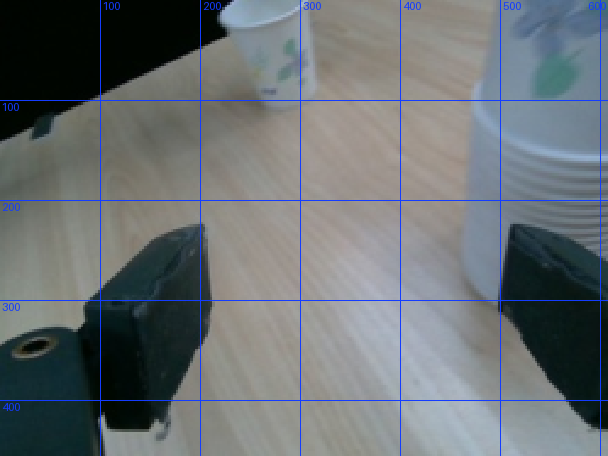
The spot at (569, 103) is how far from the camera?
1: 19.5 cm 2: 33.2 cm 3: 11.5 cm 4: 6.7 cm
3
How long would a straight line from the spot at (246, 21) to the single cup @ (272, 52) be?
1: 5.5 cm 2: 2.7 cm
1
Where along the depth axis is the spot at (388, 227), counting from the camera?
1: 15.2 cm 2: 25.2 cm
2
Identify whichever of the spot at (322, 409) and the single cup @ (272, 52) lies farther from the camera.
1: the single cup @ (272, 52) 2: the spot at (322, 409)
1
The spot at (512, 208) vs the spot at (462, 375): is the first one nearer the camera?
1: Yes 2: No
1
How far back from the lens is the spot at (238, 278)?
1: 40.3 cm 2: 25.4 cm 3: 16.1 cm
2
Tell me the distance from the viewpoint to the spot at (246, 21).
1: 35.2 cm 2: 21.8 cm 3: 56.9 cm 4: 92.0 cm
1
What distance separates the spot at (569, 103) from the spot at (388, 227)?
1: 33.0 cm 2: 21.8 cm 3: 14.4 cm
3
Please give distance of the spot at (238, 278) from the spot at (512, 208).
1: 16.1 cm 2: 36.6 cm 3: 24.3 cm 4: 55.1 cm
1
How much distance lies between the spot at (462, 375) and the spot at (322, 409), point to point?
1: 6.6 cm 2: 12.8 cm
1
